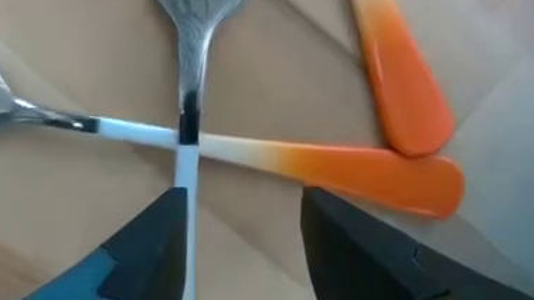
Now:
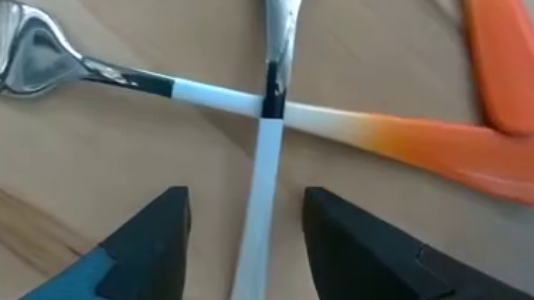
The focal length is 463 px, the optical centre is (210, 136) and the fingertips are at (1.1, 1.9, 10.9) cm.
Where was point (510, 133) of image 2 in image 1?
[410, 155]
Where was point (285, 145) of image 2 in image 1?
[201, 173]
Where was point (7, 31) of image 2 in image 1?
out of view
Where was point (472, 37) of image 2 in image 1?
[371, 71]
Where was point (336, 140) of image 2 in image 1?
[248, 167]
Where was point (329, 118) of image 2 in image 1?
[242, 147]
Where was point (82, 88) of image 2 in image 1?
[18, 128]
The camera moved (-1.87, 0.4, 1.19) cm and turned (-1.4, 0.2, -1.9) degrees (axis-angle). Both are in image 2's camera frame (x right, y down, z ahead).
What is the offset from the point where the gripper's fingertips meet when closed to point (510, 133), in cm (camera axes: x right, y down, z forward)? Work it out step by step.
In image 1: (410, 155)
Lens distortion: small
Without the rotation = (410, 155) rotated by (1.4, -0.2, 1.9) degrees = (407, 150)
Parallax in x = 407 − 510 = -103 px
Pixels from centre = 407 − 210 = 197 px
Depth = (focal length × move right − pixels from centre × move ahead) / parallax = (463 × (-1.87) − 197 × 1.19) / (-103) = (-865.81 − 234.43) / (-103) = -1100.24 / (-103) = 10.7 cm
Right of the camera = (x − centre x) × depth / focal length = (510 − 210) × 10.7 / 463 = 6.9 cm
Down from the camera = (y − centre y) × depth / focal length = (133 − 136) × 10.7 / 463 = -0.1 cm
From the fingertips = (right, down, depth) − fingertips = (6.9, -0.1, 10.7) − (1.1, 1.9, 10.9) = (5.8, -2.0, -0.2) cm
Would closing now pinch that exact spot? no
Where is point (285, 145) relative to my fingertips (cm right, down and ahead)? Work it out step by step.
In image 1: (201, 173)
Lens distortion: small
Without the rotation = (201, 173) rotated by (1.4, -0.2, 1.9) degrees = (198, 161)
Parallax in x = 198 − 285 = -87 px
Pixels from centre = 198 − 210 = -12 px
Depth = (focal length × move right − pixels from centre × move ahead) / parallax = (463 × (-1.87) − (-12) × 1.19) / (-87) = (-865.81 − (-14.28)) / (-87) = -851.53 / (-87) = 9.8 cm
Right of the camera = (x − centre x) × depth / focal length = (285 − 210) × 9.8 / 463 = 1.6 cm
Down from the camera = (y − centre y) × depth / focal length = (145 − 136) × 9.8 / 463 = 0.2 cm
From the fingertips = (right, down, depth) − fingertips = (1.6, 0.2, 9.8) − (1.1, 1.9, 10.9) = (0.5, -1.7, -1.1) cm
Would closing now pinch that exact spot? no
